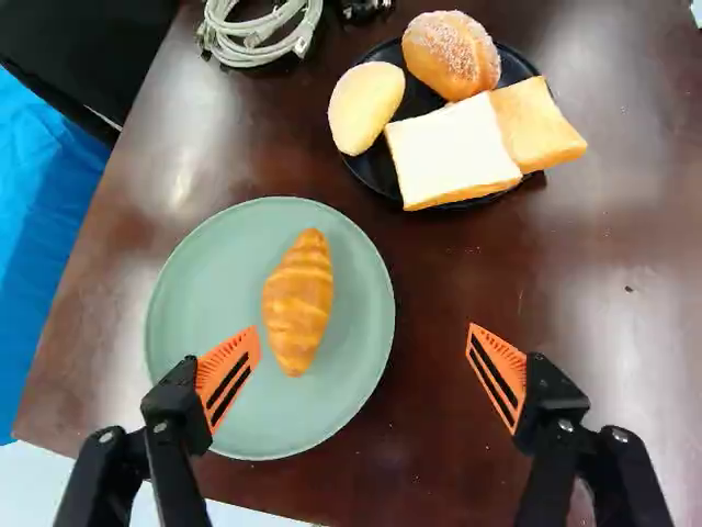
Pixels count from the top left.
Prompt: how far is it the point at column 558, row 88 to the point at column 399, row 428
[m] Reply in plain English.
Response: Between the point at column 558, row 88 and the point at column 399, row 428, the distance is 0.436 meters.

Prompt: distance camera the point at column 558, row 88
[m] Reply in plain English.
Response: In this image, the depth of the point at column 558, row 88 is roughly 0.318 meters.

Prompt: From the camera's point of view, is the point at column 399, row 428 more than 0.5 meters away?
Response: No.

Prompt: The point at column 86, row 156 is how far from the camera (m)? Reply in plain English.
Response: The camera sees the point at column 86, row 156 at a depth of 0.700 meters.

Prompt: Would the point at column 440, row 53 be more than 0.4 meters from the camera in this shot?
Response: No.

